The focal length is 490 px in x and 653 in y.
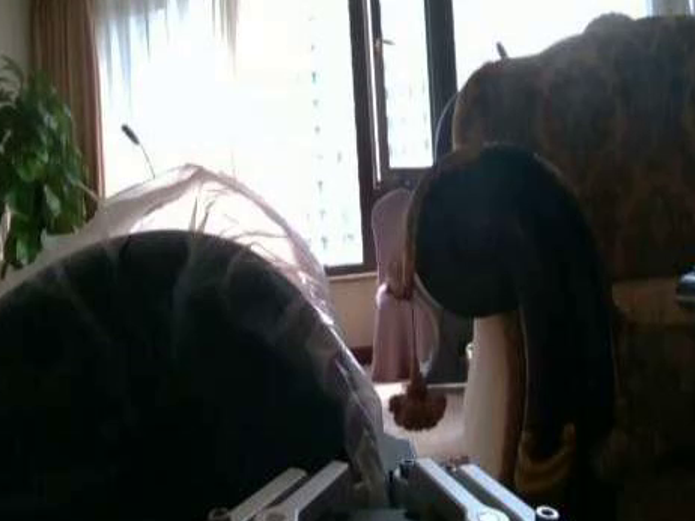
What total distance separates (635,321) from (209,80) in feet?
10.96

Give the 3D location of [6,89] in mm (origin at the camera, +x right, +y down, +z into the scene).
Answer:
(-2219, -830, 3170)

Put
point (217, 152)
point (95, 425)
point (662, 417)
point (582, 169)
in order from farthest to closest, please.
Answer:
point (217, 152), point (582, 169), point (662, 417), point (95, 425)

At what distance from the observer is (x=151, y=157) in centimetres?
364.4

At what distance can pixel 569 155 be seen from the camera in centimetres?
128.2

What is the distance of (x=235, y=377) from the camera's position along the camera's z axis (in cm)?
20.8

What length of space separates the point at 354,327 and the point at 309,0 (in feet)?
6.01

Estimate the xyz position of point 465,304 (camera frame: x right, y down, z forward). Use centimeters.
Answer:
(19.4, 5.6, 81.2)

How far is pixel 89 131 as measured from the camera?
3.68 m

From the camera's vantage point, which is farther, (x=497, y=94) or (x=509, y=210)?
(x=497, y=94)

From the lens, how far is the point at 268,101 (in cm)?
371.7

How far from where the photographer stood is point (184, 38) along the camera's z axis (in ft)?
11.91

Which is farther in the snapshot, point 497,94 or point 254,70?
point 254,70

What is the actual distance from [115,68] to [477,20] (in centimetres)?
270.0

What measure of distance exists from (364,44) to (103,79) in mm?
2004

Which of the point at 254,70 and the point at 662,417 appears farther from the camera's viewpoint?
the point at 254,70

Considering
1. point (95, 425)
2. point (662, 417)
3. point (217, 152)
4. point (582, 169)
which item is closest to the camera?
point (95, 425)

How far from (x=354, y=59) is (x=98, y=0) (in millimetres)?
1980

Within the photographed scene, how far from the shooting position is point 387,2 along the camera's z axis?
352.2cm

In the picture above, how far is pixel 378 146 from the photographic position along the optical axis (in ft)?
11.30

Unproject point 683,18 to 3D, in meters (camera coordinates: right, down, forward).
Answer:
(0.898, -0.482, 1.344)

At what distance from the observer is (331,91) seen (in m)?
3.65

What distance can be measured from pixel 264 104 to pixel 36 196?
5.216ft
